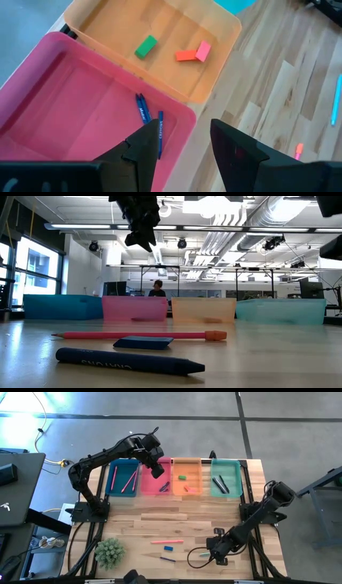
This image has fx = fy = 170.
Sideways move to line up with the pink bin @ (x=64, y=101), please. Give it in cm. Round it. Format: JSON Positive means right. -> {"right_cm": -19}
Along the approach axis only, how far from the fingertips to the pink bin @ (x=64, y=101) (cm)? Round it. Format: JSON -> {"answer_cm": 17}
